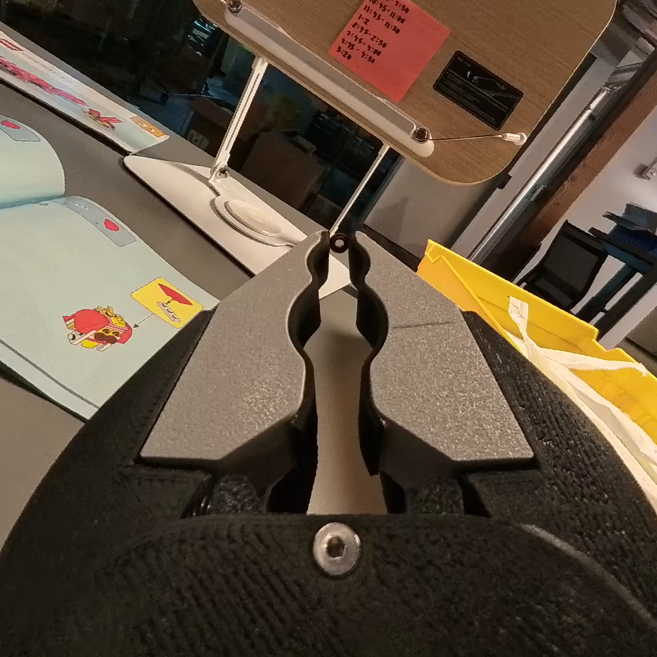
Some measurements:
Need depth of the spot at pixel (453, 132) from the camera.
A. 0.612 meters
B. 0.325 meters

B.

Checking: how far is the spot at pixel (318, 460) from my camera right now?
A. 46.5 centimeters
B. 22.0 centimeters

B.

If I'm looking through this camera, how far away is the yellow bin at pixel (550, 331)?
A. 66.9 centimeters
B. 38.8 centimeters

B.

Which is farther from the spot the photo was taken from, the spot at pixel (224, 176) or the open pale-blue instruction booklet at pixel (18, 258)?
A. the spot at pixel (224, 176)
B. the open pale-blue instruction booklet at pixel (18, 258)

A.

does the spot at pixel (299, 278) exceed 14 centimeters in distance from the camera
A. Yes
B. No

B.

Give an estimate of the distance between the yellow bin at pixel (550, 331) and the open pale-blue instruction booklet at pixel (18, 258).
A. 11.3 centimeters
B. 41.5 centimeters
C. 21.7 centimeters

B.

